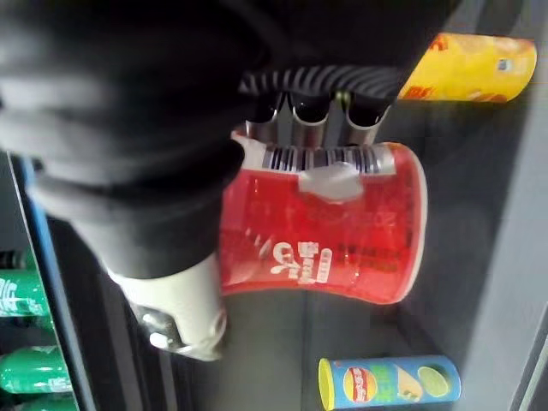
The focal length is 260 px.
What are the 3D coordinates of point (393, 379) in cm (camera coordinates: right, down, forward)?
(15.6, 20.4, 32.2)

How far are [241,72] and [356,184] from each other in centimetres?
5.9

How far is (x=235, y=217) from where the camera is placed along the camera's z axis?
9.2cm

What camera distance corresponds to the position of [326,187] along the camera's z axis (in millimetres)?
96

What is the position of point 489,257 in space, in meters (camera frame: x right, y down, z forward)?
(0.259, 0.049, 0.303)

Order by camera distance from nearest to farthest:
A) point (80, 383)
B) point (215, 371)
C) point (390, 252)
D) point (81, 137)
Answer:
point (81, 137) < point (390, 252) < point (80, 383) < point (215, 371)

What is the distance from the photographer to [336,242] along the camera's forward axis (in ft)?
0.312

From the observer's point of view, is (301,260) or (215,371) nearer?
(301,260)

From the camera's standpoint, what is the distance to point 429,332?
0.403m

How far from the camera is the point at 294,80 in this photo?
2.98 inches

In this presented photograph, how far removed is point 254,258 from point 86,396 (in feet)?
0.733

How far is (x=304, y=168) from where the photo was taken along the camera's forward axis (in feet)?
0.328

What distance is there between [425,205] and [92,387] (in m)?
0.275

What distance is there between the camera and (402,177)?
9.6 cm

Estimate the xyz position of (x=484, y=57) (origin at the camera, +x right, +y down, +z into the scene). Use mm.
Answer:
(202, -147, 240)

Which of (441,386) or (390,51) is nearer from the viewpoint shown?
(390,51)

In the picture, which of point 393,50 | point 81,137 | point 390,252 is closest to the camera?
point 81,137

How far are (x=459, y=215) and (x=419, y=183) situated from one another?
318 mm

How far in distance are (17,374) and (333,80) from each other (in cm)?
41.6

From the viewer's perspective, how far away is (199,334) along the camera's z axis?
3.28 inches

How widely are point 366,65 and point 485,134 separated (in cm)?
32.8

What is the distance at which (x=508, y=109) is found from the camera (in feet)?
0.893

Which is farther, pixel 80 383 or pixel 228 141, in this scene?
pixel 80 383
